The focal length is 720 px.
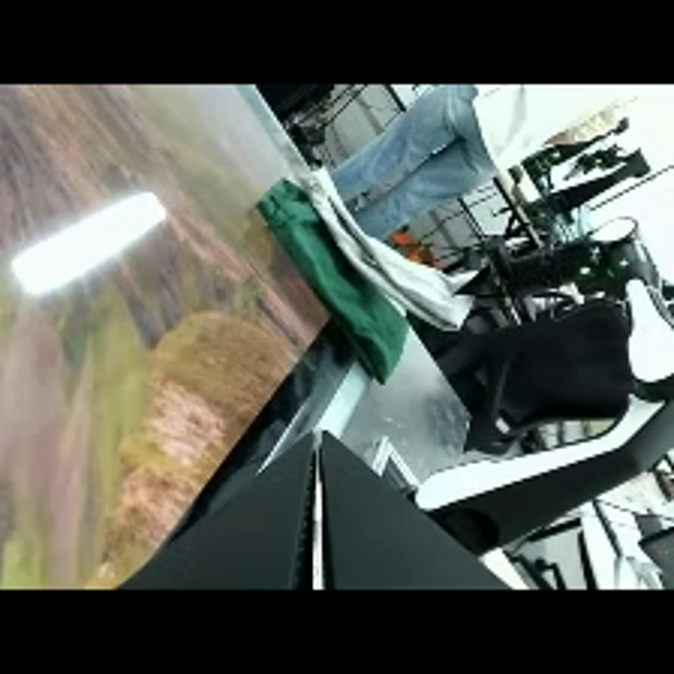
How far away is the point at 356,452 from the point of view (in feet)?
3.164

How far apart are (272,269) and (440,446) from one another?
42.0 centimetres

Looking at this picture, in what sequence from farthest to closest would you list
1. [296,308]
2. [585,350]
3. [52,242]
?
1. [585,350]
2. [296,308]
3. [52,242]

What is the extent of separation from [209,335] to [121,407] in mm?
176

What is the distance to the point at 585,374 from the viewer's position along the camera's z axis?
188.7 centimetres

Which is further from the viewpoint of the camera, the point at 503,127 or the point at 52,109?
the point at 503,127

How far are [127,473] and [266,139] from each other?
690 millimetres

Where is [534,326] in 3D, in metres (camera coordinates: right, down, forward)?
(0.597, -0.060, 1.963)

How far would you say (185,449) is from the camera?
2.314 feet

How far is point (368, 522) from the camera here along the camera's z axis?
130 mm

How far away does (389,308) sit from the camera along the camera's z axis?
1.163 meters

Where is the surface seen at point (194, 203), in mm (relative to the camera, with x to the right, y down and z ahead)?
(-151, -183, 907)

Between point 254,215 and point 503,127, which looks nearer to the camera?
point 254,215

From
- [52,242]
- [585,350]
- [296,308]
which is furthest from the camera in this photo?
[585,350]

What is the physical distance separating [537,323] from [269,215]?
1.154 m

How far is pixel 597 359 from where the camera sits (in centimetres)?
187.2

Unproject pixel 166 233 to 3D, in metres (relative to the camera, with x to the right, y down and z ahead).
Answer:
(-0.170, -0.133, 0.836)

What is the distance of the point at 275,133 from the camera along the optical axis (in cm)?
118.9

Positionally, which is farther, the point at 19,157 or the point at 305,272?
the point at 305,272

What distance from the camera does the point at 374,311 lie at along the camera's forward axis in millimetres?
1110

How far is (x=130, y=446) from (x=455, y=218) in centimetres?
297.4

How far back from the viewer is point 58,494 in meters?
0.136

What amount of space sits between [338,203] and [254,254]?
0.618ft
